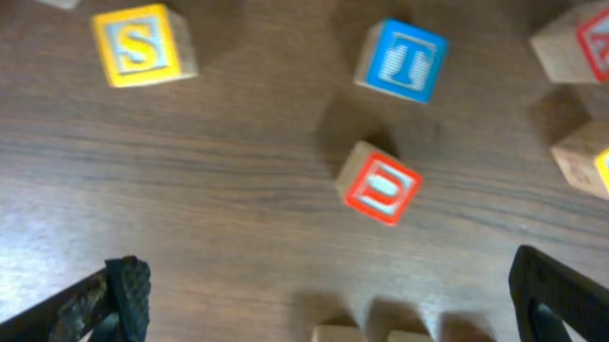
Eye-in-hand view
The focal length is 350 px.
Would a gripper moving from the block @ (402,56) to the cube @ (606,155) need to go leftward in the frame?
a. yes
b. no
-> b
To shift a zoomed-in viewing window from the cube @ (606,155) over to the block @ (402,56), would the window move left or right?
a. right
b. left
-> b
